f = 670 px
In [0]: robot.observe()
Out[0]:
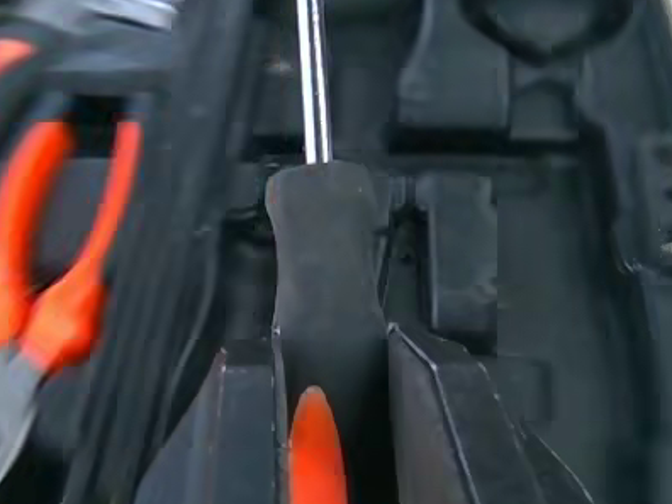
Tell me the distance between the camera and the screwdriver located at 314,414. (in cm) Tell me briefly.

9.1 cm, roughly.

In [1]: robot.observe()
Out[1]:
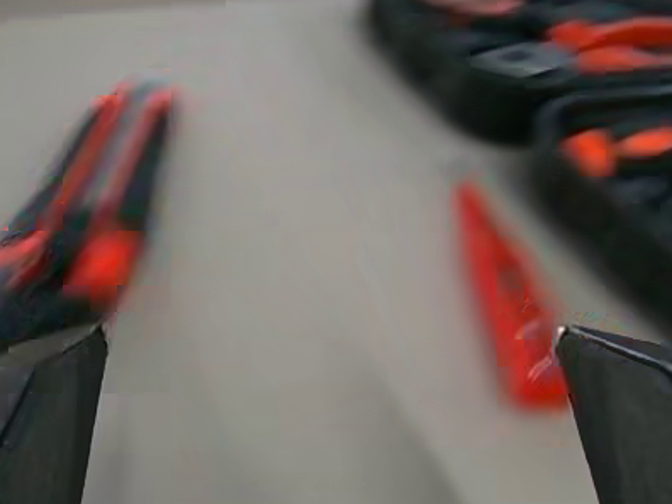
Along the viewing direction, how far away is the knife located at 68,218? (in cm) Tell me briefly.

Maybe 18.1 cm.

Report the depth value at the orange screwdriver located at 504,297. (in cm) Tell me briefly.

Somewhere near 18.4 cm.

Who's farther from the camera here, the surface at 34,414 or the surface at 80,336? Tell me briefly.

The surface at 80,336 is the more distant one.

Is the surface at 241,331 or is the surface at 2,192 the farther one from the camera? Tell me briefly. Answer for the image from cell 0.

The surface at 2,192 is deeper.

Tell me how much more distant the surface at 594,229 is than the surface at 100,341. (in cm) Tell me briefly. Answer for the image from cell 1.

by 11.5 cm

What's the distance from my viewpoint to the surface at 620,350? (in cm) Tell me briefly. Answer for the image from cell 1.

9.0 cm or so.

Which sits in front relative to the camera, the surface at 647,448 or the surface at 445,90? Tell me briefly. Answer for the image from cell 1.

Closer: the surface at 647,448

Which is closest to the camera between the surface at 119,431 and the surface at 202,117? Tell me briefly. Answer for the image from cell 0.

That would be the surface at 119,431.

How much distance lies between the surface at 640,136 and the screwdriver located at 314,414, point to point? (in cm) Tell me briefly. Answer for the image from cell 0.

Roughly 15.4 cm in a straight line.

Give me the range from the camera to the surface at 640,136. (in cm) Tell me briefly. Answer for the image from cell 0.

About 20.3 cm.

